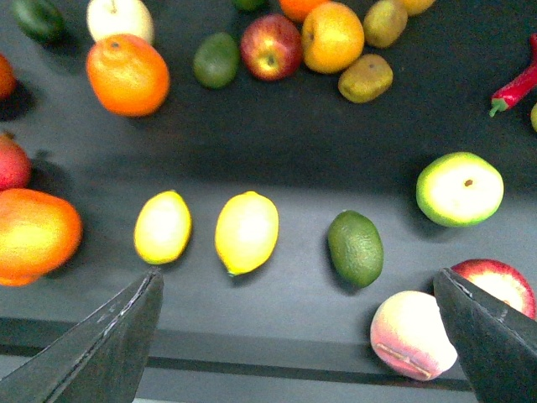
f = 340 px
Operator: Scanning upward from the bottom edge of the image, which of the red apple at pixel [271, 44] or the lemon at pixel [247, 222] do you hit first?
Robot: The lemon
Operator: Using screen coordinates where y increases downward, is the dy needed to move a cursor from the red apple to the lemon positive or negative?
Robot: Positive
